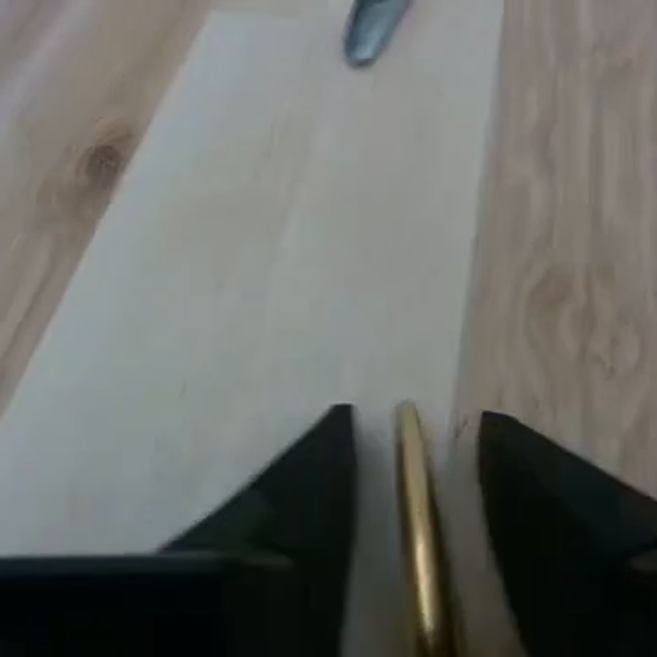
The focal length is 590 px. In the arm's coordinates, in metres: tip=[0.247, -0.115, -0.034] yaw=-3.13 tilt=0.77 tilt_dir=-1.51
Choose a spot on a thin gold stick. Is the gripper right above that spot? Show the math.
Thin gold stick: pixel (413, 530)
Spot straight below the gripper: (418, 437)
Error right in the image ≈ -0.002 m
Error up in the image ≈ -0.019 m
Image right, in the arm's axes = (cos(yaw), sin(yaw)) = (cos(-3.13), sin(-3.13)) = (-1.000, -0.012)
Image up, in the arm's axes = (-sin(yaw), cos(yaw)) = (0.012, -1.000)
Move = error right × image right + error up × image up = -0.002 × (-1.000, -0.012) + (-0.019) × (0.012, -1.000) = (0.002, 0.019) m
Goal = tip + move = (0.247, -0.115) + (0.002, 0.019) = (0.249, -0.096) m
Distance to move = √(0.002² + 0.019²) = 0.019 m
Lined up (within 0.02 m)? 0.019 < 0.02, so yes
